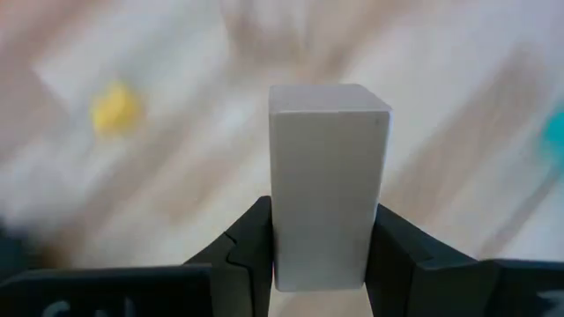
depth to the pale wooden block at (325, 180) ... 7.6 centimeters
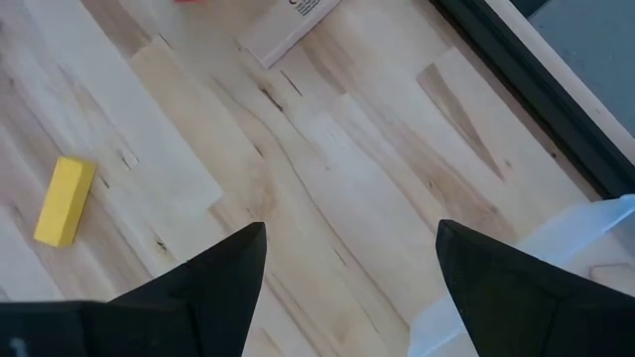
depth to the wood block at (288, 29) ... 25.7 centimeters
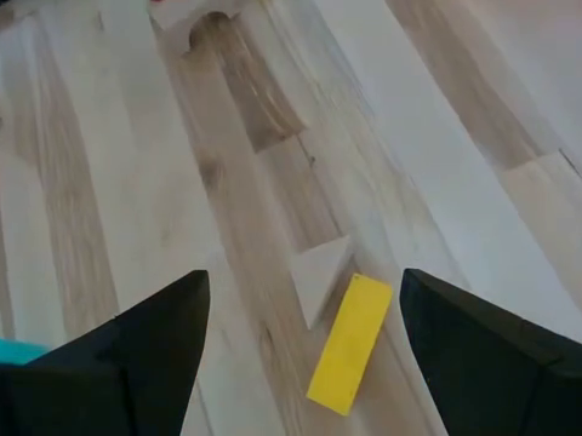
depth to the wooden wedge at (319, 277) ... 22.2 centimeters
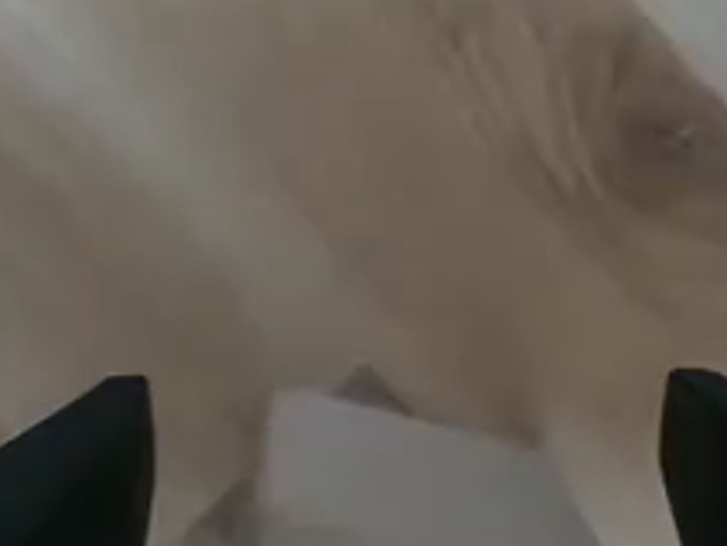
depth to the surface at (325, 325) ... 11.5 centimeters
